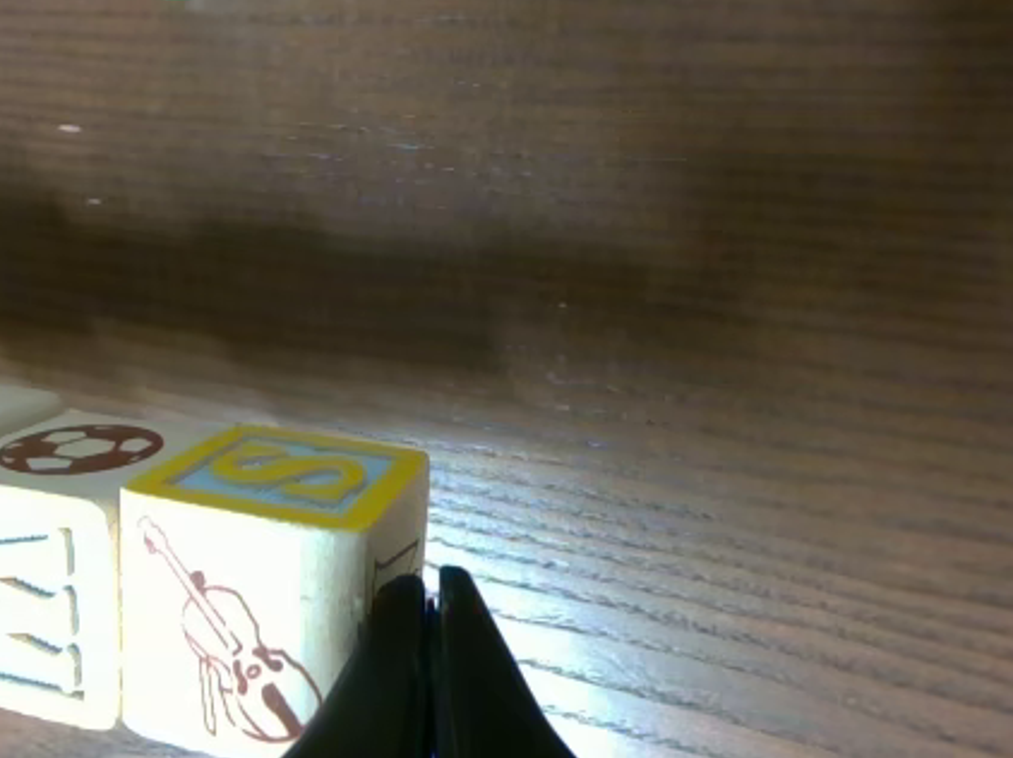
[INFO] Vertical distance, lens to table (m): 0.15
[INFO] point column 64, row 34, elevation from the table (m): 0.00
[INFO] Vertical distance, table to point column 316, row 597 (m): 0.08
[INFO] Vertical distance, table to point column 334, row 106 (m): 0.00
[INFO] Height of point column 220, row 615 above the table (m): 0.08
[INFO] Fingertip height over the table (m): 0.06
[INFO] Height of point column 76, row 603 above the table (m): 0.08
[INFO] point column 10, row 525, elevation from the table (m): 0.08
